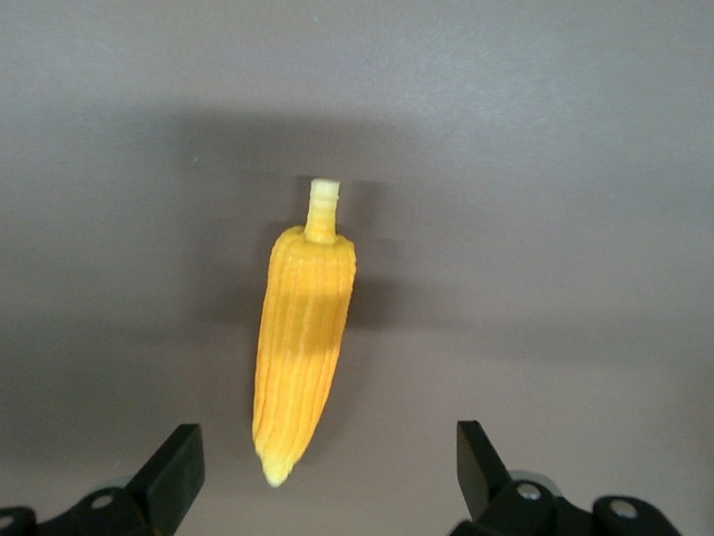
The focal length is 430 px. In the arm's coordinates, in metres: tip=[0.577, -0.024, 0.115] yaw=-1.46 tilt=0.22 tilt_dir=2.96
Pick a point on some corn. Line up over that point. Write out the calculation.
Corn: pixel (314, 261)
Where the gripper would land: (352, 304)
Gap right in the picture ≈ -0.017 m
Gap up in the picture ≈ 0.040 m
Picture right, in the arm's axes = (cos(yaw), sin(yaw)) = (cos(-1.46), sin(-1.46)) = (0.111, -0.994)
Picture up, in the arm's axes = (-sin(yaw), cos(yaw)) = (0.994, 0.111)
Move = gap right · picture right + gap up · picture up = -0.017 · (0.111, -0.994) + 0.040 · (0.994, 0.111) = (0.038, 0.021) m
Target = tip + move = (0.577, -0.024) + (0.038, 0.021) = (0.615, -0.003) m
Distance to move = √(0.038² + 0.021²) = 0.043 m
Lined up before the move (within 0.02 m)? 0.043 ≥ 0.02, so no
